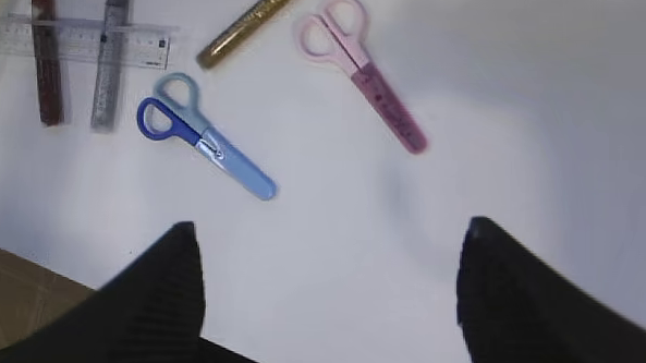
right or left: the blue scissors @ 191,125 position relative to gripper in the photo?

left

On which side of the pink scissors @ 345,52 does the gripper appear in the picture, right or left?

left

Is the pink scissors @ 345,52 located up or down from the blue scissors @ 191,125, as seen in the picture?

up

If the gripper moves 24 in forward, will its fingertips overshoot the blue scissors @ 191,125?

yep

